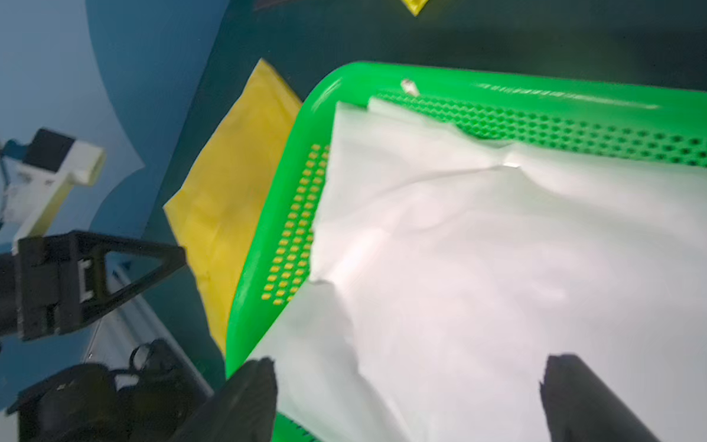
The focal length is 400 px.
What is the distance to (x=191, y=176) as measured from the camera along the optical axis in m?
0.635

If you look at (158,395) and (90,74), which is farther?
(90,74)

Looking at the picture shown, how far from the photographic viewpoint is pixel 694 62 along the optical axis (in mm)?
235

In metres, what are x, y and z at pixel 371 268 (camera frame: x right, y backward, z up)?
(0.016, -0.316, -0.033)

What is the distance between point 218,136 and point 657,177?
21.98 inches

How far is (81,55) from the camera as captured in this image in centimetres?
62.6

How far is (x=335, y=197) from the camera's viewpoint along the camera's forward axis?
33.3cm

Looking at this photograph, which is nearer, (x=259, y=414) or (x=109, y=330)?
(x=259, y=414)

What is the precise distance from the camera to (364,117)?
32.3cm

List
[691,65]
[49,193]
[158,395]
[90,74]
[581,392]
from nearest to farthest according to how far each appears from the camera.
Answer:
[581,392] < [691,65] < [49,193] < [158,395] < [90,74]

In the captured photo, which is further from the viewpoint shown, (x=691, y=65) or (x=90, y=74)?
(x=90, y=74)

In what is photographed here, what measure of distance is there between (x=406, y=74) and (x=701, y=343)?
0.218m

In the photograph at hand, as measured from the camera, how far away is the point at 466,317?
255 millimetres

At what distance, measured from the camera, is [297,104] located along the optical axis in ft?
1.647

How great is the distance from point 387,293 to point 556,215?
0.429 feet

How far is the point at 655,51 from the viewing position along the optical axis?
0.823 feet

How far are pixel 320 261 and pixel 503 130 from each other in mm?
183

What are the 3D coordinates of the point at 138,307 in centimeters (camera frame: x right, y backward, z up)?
(-32.3, -66.8, -11.8)

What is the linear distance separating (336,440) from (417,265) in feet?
0.388

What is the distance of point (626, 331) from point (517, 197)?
91mm

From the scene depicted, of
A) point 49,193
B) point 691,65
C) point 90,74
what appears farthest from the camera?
point 90,74

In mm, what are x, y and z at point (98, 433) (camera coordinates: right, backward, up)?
(-250, -455, -193)

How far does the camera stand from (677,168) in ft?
0.628
